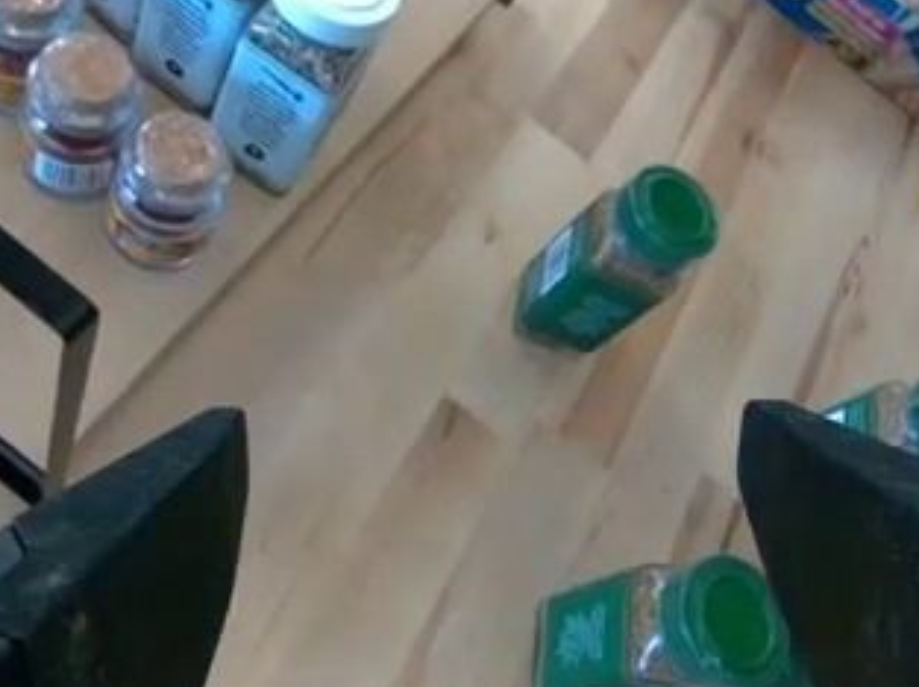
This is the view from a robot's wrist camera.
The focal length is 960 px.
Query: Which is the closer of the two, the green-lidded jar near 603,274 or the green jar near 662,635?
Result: the green jar
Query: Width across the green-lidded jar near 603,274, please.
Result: 5.2cm
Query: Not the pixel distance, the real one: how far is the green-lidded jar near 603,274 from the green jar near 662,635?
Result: 15.5cm
